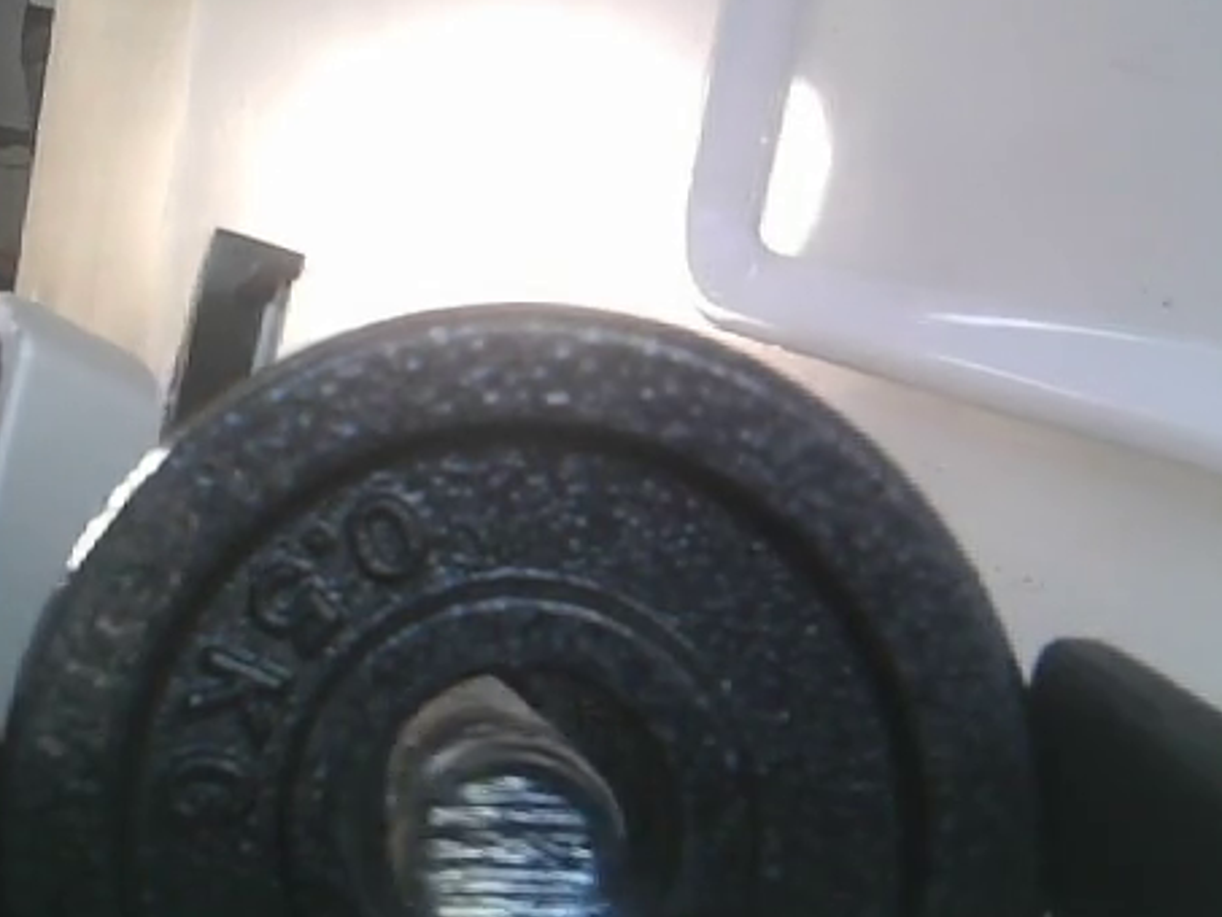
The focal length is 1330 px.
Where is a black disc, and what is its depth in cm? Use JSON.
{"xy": [581, 511], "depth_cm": 9.8}
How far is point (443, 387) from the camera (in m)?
0.097
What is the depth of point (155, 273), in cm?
105.3
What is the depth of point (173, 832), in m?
0.095
